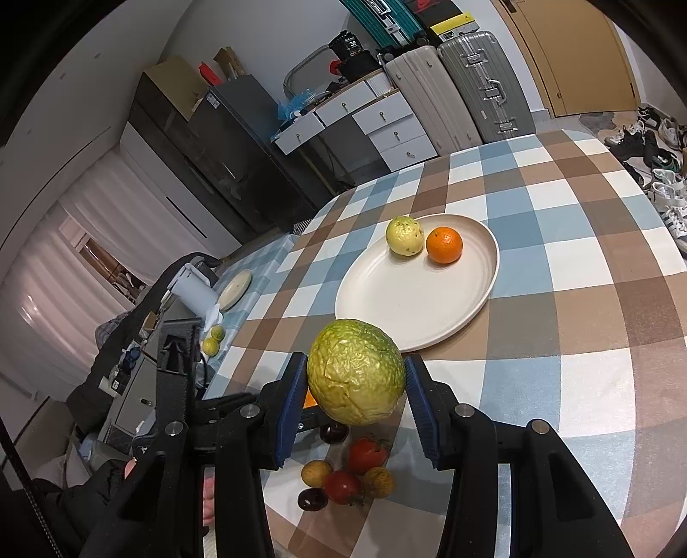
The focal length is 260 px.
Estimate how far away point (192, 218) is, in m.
2.988
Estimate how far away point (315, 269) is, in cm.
50.5
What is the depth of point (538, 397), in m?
0.157
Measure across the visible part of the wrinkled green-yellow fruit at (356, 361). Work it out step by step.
Real span ≈ 5.0 cm
Edges: (356, 319), (356, 426)
Span in pixels = 426 - 319 = 107 px
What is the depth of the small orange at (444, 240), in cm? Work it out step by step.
Real span ≈ 4.8 cm
Edges: (444, 225), (444, 266)
Span in pixels = 266 - 225 = 41 px
Distance from the camera = focal length * real span / span in pixels = 260 * 4.8 / 41 = 30.4 cm
